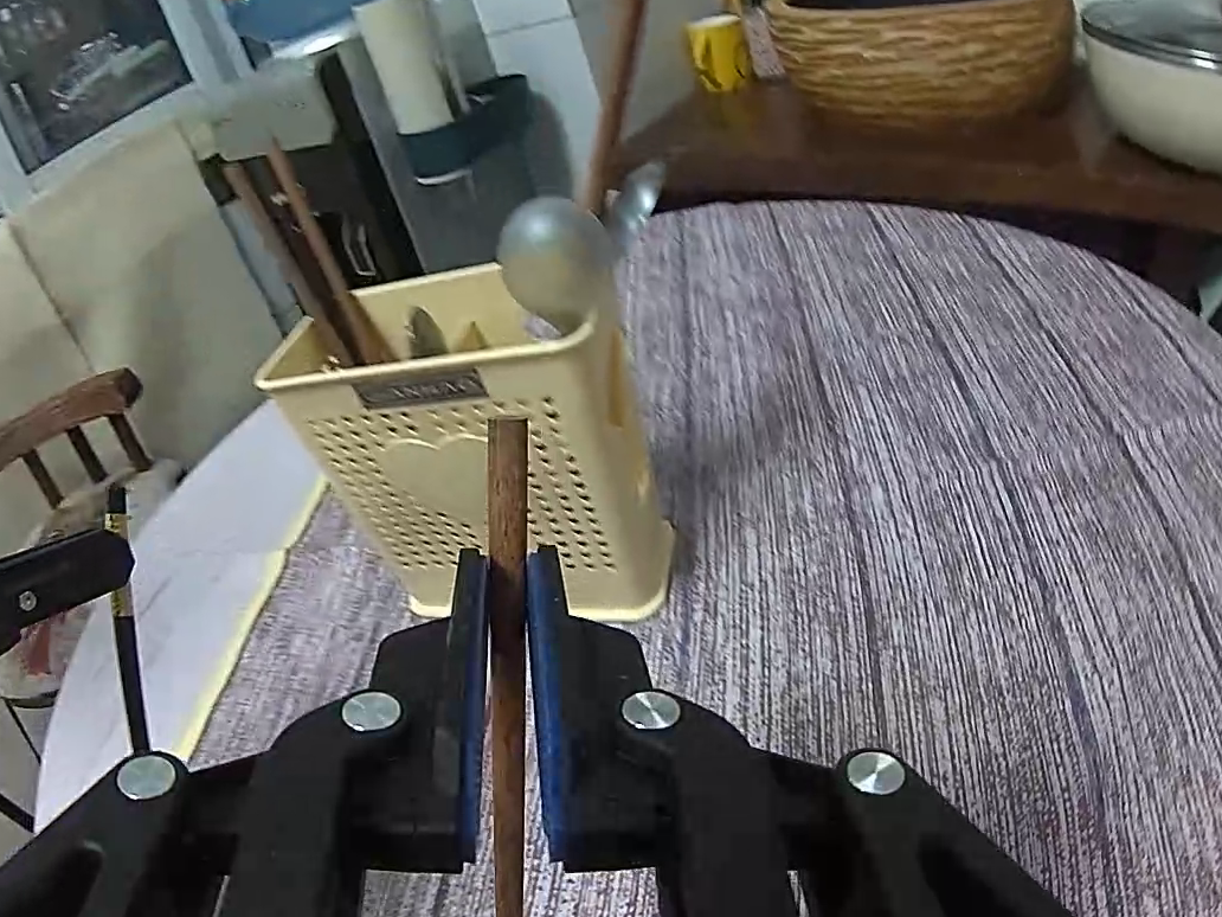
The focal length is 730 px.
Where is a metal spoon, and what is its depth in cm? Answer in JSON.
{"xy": [558, 265], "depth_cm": 22.4}
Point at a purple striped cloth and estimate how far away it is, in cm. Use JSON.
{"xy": [977, 510], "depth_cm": 29.0}
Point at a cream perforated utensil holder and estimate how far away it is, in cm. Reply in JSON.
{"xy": [468, 449], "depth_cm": 27.5}
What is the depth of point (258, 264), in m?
1.11
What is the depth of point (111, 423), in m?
0.82
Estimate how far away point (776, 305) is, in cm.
48.7
